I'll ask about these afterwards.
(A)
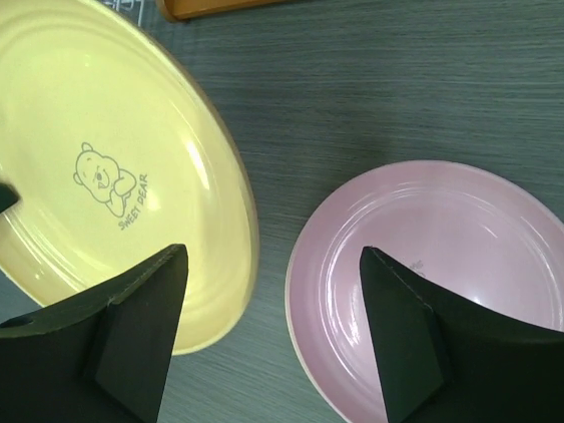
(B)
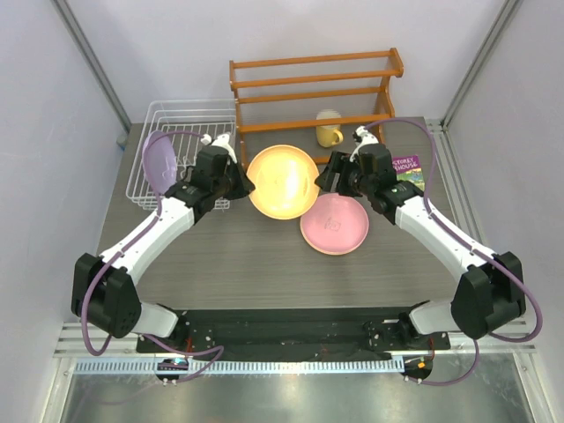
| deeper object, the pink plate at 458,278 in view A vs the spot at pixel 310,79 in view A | spot at pixel 310,79 in view A |
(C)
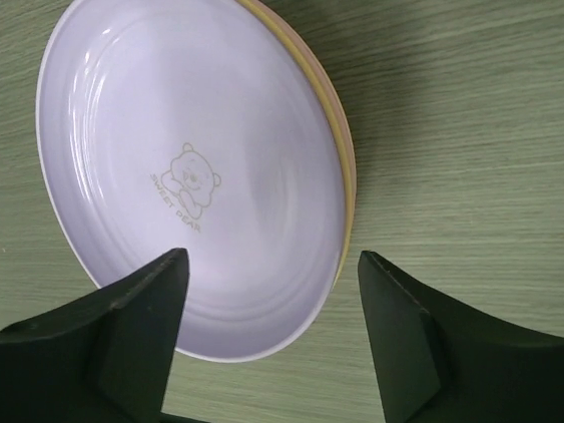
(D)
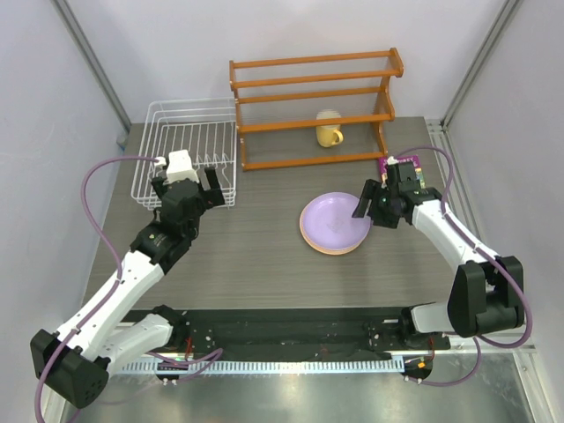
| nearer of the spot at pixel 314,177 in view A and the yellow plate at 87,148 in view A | yellow plate at 87,148 in view A |
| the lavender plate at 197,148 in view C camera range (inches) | 8.8 |
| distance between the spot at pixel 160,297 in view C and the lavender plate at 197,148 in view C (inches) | 5.0 |
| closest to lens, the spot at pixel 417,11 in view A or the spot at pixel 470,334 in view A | spot at pixel 470,334 in view A |
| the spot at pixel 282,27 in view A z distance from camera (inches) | 13.8 |
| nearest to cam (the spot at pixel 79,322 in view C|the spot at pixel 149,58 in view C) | spot at pixel 79,322 in view C |
